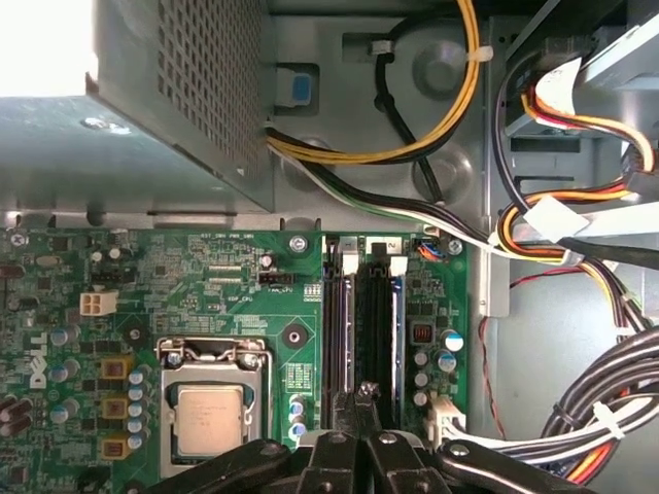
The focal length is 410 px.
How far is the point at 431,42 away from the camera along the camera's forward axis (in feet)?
0.654

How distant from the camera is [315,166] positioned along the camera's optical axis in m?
0.180

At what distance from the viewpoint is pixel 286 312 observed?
0.624ft

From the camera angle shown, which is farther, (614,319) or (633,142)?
(614,319)

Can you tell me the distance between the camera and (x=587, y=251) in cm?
12.8

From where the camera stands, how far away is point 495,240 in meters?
0.175

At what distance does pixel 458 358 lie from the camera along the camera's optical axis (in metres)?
0.185

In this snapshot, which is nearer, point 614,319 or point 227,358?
point 614,319

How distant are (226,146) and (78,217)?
0.127 metres

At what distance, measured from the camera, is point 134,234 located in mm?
191

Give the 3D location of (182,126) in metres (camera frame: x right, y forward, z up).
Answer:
(-0.028, 0.079, 0.025)

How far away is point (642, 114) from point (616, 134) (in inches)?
2.23

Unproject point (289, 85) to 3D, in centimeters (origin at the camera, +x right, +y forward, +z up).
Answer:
(-1.9, 20.1, 8.2)

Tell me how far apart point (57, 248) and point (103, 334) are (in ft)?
0.153

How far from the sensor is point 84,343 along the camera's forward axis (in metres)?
0.190

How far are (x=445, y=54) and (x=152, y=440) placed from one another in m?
0.232

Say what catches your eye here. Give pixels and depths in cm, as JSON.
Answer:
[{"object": "motherboard", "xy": [248, 310], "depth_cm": 19.0}, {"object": "processor socket", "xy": [211, 413], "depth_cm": 18.5}]
